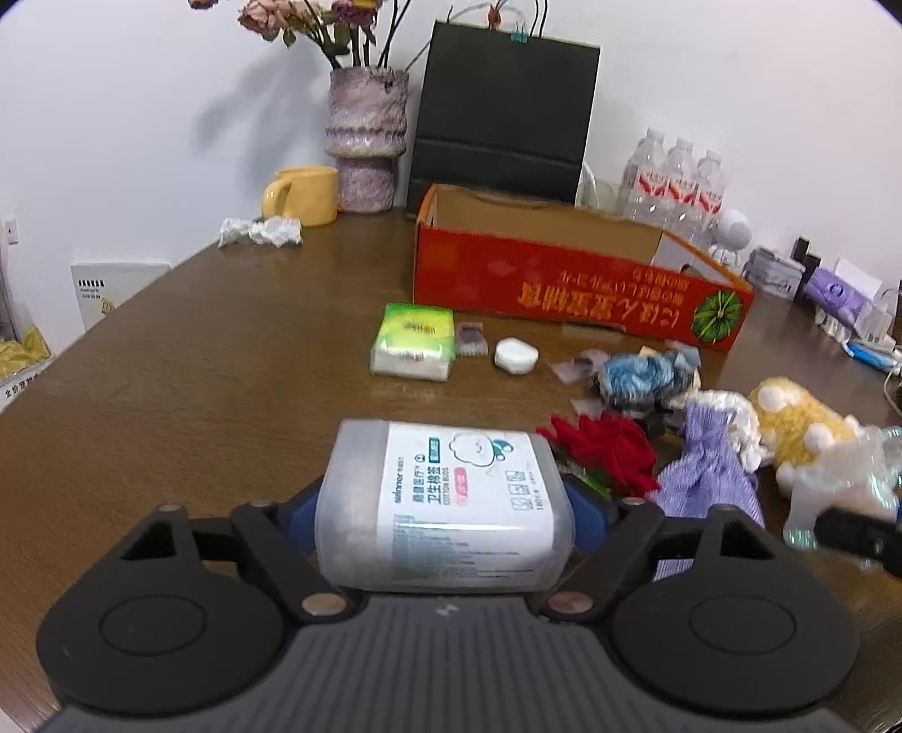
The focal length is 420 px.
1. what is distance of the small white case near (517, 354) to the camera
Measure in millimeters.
278 mm or so.
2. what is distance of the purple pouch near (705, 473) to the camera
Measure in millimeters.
179 mm or so.
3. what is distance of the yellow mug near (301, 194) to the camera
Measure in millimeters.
509 mm or so.
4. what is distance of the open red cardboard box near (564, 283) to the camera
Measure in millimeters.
330 mm or so.
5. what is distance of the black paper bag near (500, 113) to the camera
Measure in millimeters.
524 mm or so.
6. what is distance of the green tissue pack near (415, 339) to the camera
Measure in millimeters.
263 mm or so.
